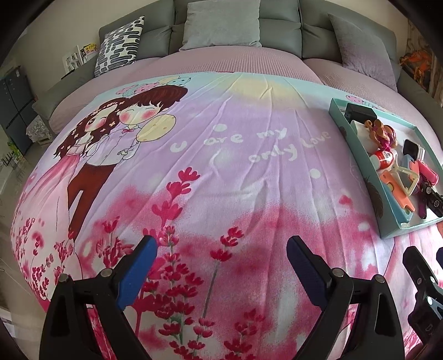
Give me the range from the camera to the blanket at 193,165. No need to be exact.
18cm
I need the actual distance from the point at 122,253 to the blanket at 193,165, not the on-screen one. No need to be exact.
11cm
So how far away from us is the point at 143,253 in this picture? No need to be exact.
9cm
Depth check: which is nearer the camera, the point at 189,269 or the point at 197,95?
the point at 189,269
